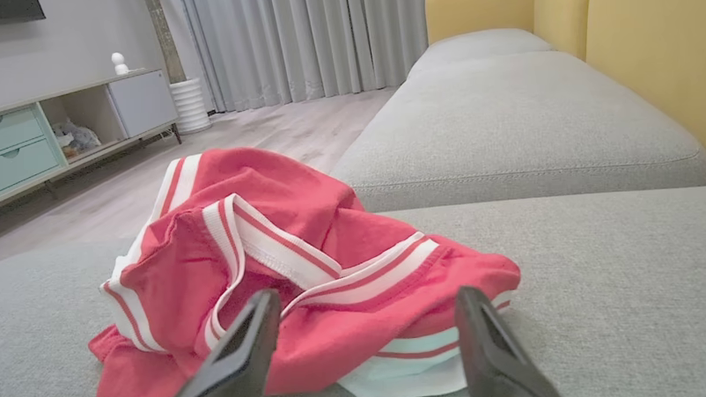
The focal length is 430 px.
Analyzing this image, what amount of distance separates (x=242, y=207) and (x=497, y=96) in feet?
2.440

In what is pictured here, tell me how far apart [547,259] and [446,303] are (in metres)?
0.130

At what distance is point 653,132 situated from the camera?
23.23 inches

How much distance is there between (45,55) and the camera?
96.87 inches

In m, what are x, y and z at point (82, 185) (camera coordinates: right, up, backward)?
(-1.502, 0.070, -2.460)

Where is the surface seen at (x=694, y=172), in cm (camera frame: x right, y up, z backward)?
(42.5, 3.3, -53.3)

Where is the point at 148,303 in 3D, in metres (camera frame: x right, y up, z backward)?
(-0.096, -0.049, -0.199)

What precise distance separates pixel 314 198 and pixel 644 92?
86.3cm

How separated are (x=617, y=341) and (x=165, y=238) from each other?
22.8 cm

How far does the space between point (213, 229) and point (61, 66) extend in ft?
9.529

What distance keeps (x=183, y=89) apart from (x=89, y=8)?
685 millimetres

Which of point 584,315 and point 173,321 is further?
point 584,315

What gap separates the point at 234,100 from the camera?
3.954 m

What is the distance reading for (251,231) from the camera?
0.212 m

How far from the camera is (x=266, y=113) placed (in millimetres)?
3542

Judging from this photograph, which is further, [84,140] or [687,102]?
[84,140]

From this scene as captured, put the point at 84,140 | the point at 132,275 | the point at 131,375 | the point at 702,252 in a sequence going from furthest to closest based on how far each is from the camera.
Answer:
the point at 84,140, the point at 702,252, the point at 131,375, the point at 132,275

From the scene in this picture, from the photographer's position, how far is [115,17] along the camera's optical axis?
298.6 cm

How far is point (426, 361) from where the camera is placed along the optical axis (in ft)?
0.623

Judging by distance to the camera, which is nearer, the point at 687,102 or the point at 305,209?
the point at 305,209

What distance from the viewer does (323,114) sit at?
3.040m

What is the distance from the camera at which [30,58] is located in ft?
7.814

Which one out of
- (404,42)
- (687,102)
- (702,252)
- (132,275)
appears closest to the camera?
(132,275)
